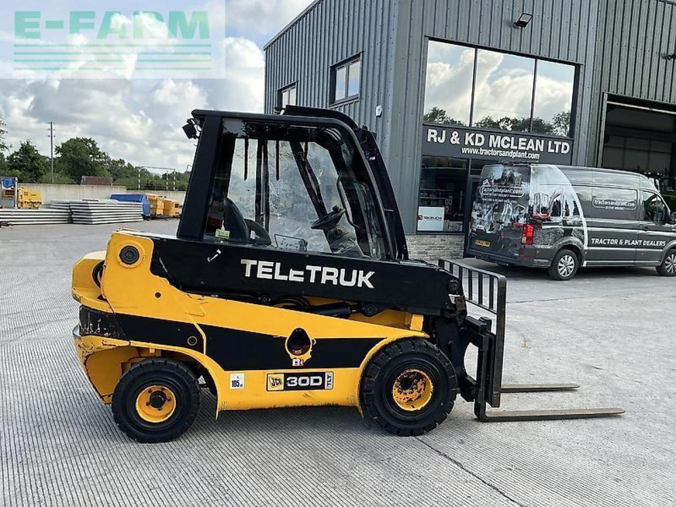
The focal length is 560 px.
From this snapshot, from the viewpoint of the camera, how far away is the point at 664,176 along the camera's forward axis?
23.2m

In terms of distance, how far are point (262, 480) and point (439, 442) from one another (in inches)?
50.0

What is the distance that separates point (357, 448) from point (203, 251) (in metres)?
1.63

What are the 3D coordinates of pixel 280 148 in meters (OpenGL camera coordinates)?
(-0.39, 0.72, -3.77)

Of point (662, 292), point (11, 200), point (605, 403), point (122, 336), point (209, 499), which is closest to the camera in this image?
point (209, 499)

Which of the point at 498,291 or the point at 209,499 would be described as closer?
the point at 209,499

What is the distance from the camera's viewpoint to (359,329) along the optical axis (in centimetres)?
376

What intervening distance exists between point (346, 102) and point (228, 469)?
1238cm

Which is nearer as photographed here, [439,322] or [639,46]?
[439,322]

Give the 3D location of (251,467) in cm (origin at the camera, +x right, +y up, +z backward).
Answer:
(-53, -129, -336)

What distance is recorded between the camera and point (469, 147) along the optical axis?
44.5 ft

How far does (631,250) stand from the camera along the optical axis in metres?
12.0

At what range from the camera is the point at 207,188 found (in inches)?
142

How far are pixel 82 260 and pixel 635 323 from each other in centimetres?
711

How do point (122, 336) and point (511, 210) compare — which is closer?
point (122, 336)

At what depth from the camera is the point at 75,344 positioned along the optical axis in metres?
3.72

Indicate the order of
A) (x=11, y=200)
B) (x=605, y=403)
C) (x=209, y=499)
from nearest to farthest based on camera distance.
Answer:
(x=209, y=499)
(x=605, y=403)
(x=11, y=200)

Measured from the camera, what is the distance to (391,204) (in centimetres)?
415

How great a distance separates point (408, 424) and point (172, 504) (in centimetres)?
165

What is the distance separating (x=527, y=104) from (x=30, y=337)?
1241 cm

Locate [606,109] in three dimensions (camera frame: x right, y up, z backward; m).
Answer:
(7.42, 4.00, -15.38)

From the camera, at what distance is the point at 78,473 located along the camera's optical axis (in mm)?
3186

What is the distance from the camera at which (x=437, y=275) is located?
3.83 m
